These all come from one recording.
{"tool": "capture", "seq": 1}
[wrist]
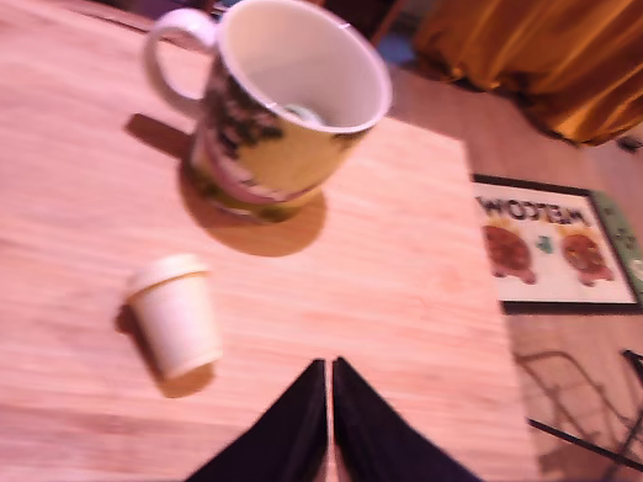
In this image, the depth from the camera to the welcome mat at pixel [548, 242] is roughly 165.1 cm.
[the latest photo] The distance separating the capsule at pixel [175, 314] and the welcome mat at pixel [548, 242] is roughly 160.9 cm.
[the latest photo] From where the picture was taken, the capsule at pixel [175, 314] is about 21.2 cm away.
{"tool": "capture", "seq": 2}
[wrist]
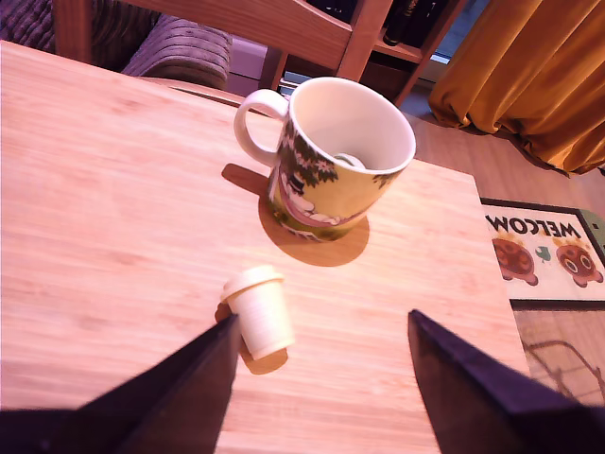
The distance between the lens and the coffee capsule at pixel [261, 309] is 22.2 cm.
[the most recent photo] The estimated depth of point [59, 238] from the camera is 23.9 cm.
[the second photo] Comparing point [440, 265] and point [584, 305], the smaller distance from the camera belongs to point [440, 265].
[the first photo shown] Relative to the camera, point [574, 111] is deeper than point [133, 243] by 163.2 cm.
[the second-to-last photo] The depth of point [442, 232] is 35.0 cm.
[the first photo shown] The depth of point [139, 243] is 25.4 cm.
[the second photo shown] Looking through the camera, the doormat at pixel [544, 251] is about 155.1 cm away.
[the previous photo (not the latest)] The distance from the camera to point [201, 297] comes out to 22.1 cm.
